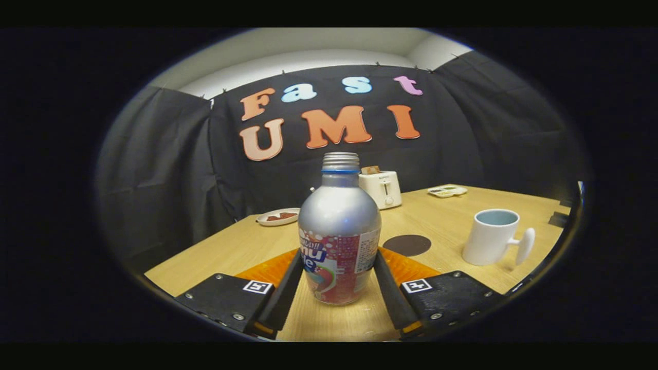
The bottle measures 6 centimeters across.
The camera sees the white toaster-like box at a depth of 49 centimeters.
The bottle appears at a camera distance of 10 centimeters.
